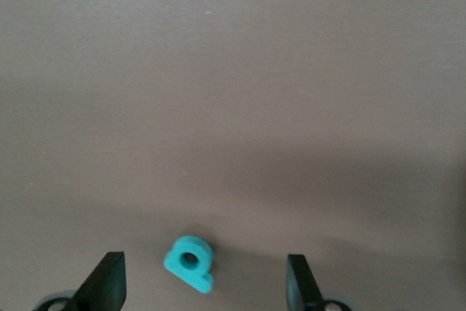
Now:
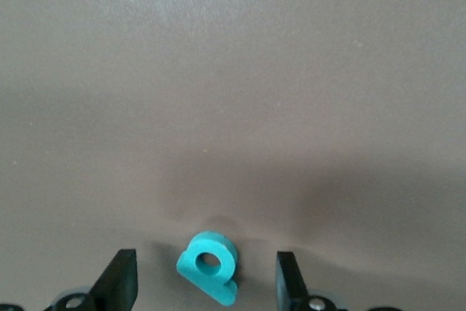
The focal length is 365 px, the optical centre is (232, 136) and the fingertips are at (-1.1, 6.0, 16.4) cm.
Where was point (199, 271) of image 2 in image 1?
[182, 266]
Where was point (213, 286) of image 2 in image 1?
[194, 278]
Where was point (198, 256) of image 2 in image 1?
[182, 254]
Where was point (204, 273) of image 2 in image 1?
[186, 268]
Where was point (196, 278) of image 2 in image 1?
[180, 272]
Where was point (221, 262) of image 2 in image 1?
[200, 260]
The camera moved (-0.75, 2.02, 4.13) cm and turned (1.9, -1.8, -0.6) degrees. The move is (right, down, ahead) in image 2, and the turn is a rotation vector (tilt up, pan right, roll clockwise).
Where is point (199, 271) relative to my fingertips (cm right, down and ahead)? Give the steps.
In image 1: (182, 266)
Lens distortion: small
Without the rotation = (182, 266) rotated by (-1.9, 1.8, 0.6) degrees = (192, 279)
Disparity in y = 279 - 271 = 8 px, too small to triangulate
Estimated depth ≈ 16.3 cm
Right of the camera = (x - centre x) * depth / focal length = (199 - 232) * 16.3 / 365 = -1.5 cm
Down from the camera = (y - centre y) * depth / focal length = (271 - 136) * 16.3 / 365 = 6.0 cm
From the fingertips = (right, down, depth) - fingertips = (-1.5, 6.0, 16.3) - (-1.1, 6.0, 16.4) = (-0.4, 0.0, -0.1) cm
If I closed now, would that point be between the fingertips? yes
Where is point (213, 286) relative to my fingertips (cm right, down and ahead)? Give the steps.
In image 1: (194, 278)
Lens distortion: small
Without the rotation = (194, 278) rotated by (-1.9, 1.8, 0.6) degrees = (204, 291)
Disparity in x = 204 - 213 = -9 px, too small to triangulate
Estimated depth ≈ 16.3 cm
Right of the camera = (x - centre x) * depth / focal length = (213 - 232) * 16.3 / 365 = -0.8 cm
Down from the camera = (y - centre y) * depth / focal length = (286 - 136) * 16.3 / 365 = 6.7 cm
From the fingertips = (right, down, depth) - fingertips = (-0.8, 6.7, 16.3) - (-1.1, 6.0, 16.4) = (0.3, 0.7, -0.1) cm
If I closed now, would that point be between the fingertips? yes
